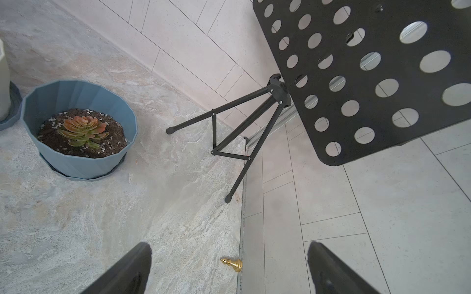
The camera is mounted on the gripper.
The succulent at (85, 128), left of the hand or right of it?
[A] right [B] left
[B]
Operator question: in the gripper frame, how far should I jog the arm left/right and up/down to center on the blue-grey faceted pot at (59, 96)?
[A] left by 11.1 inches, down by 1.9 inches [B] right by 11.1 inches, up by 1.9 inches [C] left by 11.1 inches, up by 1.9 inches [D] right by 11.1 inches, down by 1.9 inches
[C]
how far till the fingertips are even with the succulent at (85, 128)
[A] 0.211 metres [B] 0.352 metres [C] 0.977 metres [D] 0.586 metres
[A]
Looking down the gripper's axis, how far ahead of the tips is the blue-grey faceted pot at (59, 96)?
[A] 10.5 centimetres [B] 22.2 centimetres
[B]
